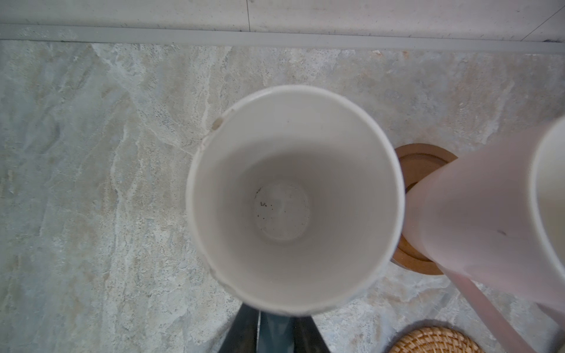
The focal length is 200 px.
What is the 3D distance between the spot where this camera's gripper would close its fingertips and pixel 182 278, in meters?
0.118

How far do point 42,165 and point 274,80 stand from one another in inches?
9.55

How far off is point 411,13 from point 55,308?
445mm

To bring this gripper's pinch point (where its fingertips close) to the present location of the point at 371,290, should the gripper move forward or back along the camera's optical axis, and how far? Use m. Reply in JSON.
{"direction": "forward", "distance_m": 0.083}

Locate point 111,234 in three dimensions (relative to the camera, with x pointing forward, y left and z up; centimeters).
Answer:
(18.4, 14.9, -4.0)

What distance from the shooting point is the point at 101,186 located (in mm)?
191

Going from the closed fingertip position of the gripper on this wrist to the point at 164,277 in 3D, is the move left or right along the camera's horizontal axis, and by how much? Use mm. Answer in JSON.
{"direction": "left", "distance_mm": 97}

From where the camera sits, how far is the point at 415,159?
0.185 metres

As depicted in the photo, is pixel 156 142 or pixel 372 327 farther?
pixel 156 142

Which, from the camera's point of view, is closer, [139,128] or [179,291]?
[179,291]

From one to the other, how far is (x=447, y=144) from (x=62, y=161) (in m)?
0.383

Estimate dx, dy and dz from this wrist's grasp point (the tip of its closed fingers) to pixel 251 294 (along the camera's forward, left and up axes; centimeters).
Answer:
(-3.4, 0.6, 2.1)

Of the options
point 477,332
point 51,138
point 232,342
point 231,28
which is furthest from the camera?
point 231,28

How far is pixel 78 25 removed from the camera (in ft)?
0.781

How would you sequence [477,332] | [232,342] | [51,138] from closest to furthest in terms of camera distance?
1. [232,342]
2. [477,332]
3. [51,138]

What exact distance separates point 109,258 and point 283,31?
291 millimetres

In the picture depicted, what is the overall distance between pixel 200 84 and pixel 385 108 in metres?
0.195

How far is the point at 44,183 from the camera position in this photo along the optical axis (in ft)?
0.629

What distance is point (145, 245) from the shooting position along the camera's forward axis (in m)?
0.183

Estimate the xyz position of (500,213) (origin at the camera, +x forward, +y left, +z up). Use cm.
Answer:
(8.4, -9.6, -1.0)

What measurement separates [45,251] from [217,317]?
16.8cm

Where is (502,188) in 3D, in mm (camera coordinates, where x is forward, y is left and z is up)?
(84, -97, 0)

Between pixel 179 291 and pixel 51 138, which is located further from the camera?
pixel 51 138

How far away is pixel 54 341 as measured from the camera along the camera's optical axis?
16.9cm

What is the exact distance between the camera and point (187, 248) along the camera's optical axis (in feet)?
0.598

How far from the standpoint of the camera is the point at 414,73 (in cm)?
21.2

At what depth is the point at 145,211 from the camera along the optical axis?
0.615 ft
